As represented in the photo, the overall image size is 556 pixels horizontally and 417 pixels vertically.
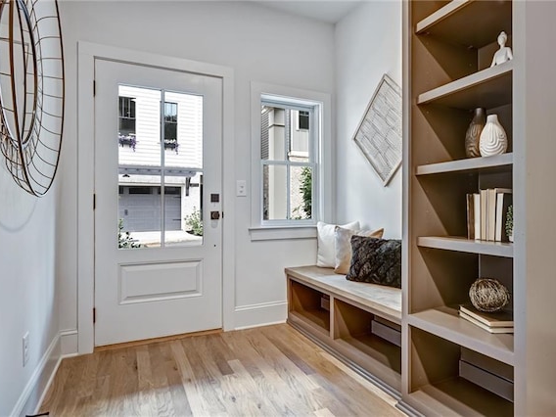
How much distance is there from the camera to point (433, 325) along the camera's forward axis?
1.49 meters

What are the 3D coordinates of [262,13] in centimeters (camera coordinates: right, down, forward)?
(-12, -160, 282)

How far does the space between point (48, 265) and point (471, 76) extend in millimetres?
2315

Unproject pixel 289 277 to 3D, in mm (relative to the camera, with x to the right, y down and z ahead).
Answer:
(95, 576, 2866)

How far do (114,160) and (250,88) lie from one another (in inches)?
45.6

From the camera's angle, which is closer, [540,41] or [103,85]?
[540,41]

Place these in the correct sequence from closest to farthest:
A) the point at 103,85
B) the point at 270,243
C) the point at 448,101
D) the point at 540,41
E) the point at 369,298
the point at 540,41 < the point at 448,101 < the point at 369,298 < the point at 103,85 < the point at 270,243

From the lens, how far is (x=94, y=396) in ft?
5.72

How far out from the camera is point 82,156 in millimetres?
2280

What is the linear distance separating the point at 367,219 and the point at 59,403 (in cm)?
222

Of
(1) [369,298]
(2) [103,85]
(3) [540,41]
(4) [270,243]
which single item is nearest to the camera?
(3) [540,41]

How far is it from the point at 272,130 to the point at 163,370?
1943mm

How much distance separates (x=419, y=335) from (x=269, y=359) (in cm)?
95

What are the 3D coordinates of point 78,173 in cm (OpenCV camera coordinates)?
(-130, -23, 227)

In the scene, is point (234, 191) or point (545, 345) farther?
point (234, 191)

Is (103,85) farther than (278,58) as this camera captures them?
No

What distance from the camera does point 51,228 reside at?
202 centimetres

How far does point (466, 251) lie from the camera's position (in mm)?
1410

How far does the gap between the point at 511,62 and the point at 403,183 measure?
25.1 inches

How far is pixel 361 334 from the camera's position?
2.34m

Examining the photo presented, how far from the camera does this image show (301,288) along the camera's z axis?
290cm

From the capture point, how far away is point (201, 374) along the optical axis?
197 centimetres

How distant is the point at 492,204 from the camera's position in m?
1.43
